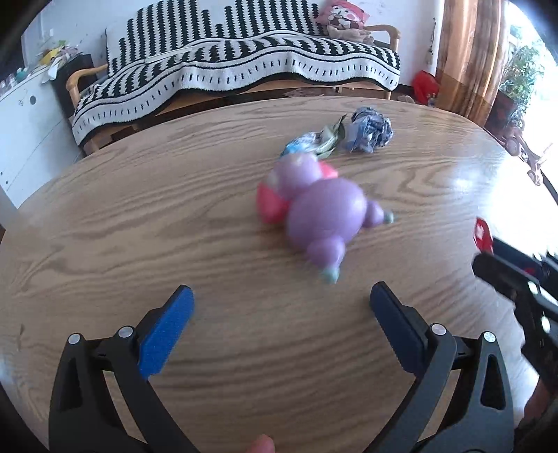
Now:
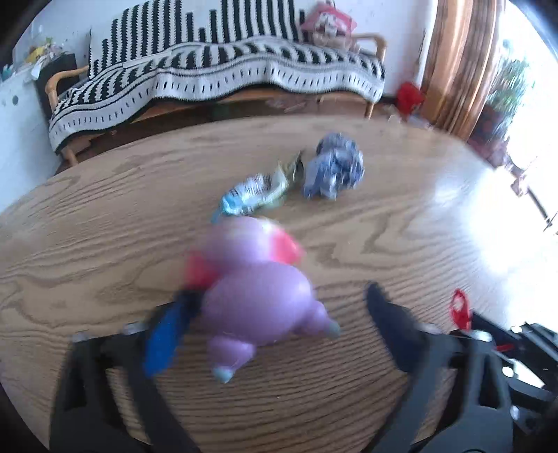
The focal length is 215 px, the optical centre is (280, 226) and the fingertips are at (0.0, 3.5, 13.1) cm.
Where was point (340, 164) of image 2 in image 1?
[375, 125]
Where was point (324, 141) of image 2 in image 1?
[358, 112]
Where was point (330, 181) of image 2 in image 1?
[368, 138]
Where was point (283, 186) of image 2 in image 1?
[332, 140]
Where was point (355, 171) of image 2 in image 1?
[386, 132]
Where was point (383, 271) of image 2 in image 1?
[415, 206]
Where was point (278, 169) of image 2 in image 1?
[326, 129]
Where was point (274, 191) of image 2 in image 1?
[325, 144]
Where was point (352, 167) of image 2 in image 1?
[384, 128]
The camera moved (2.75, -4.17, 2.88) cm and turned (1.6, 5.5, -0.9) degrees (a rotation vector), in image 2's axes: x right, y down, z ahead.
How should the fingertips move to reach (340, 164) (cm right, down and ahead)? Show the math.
Same point in image 1: (375, 125)
Lens distortion: too large to triangulate
Depth ≈ 15.2 cm
Right of the camera ≈ 4.5 cm
Down from the camera ≈ -4.6 cm
From the fingertips = (right, down, depth) - fingertips = (4.5, -4.6, 15.2) - (0.0, 3.5, 13.1) = (4.5, -8.1, 2.1) cm
Between the fingers? no
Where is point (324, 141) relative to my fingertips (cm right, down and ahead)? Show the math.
Same point in image 1: (358, 112)
Lens distortion: too large to triangulate
Depth ≈ 18.7 cm
Right of the camera ≈ 4.2 cm
Down from the camera ≈ -7.8 cm
From the fingertips = (right, down, depth) - fingertips = (4.2, -7.8, 18.7) - (0.0, 3.5, 13.1) = (4.2, -11.3, 5.6) cm
Between the fingers? no
